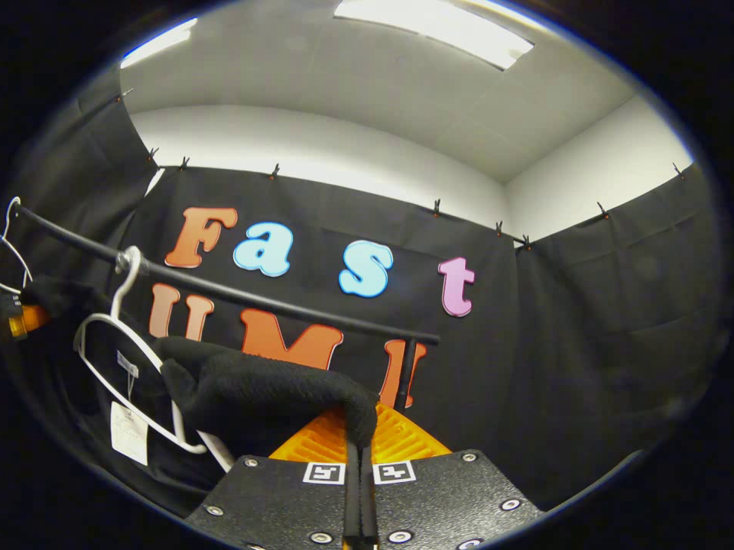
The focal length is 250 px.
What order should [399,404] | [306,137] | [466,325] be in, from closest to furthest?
[399,404]
[466,325]
[306,137]

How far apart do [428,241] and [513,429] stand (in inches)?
43.51

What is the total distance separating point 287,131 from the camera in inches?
63.31

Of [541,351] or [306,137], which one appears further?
[306,137]

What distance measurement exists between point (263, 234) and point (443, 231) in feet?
2.715

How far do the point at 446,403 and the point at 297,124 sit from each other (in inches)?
94.67

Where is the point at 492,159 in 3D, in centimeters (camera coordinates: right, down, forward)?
(144.1, -149.3, 223.7)

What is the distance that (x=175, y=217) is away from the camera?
34.77 inches

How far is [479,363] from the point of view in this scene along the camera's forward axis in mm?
924

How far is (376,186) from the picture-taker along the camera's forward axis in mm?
1862

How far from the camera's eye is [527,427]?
0.706 meters

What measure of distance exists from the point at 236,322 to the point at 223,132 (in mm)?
1868

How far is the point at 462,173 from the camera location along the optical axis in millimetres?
2212

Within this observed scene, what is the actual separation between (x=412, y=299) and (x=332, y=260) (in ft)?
1.193

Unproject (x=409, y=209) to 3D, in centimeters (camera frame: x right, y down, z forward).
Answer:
(20.9, -36.1, 114.6)

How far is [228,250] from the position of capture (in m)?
0.887

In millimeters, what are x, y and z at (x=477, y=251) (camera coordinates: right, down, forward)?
(551, -133, 1129)

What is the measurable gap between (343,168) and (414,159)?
811mm

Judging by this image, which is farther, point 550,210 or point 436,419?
point 550,210

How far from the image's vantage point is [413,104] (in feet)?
5.672

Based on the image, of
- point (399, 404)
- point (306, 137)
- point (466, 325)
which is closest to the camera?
point (399, 404)

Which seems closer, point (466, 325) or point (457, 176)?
point (466, 325)

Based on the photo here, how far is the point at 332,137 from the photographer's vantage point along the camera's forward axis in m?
1.714
